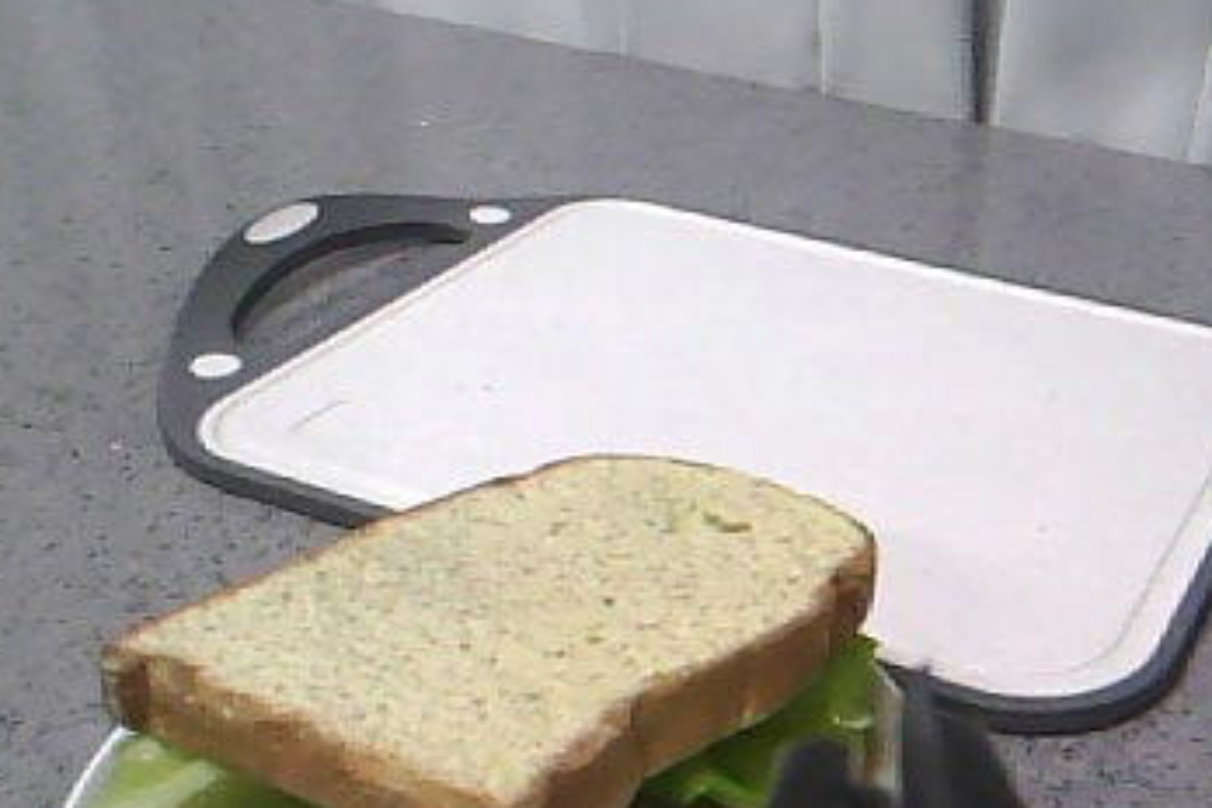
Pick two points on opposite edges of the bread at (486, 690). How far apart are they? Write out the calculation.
Real size ≈ 13.7 cm
Edges: (278, 784), (860, 524)
Size in pixels = √((860 − 278)² + (784 − 524)²) = 637 px
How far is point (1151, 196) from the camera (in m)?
0.76
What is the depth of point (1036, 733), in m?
0.42
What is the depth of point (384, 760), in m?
0.31
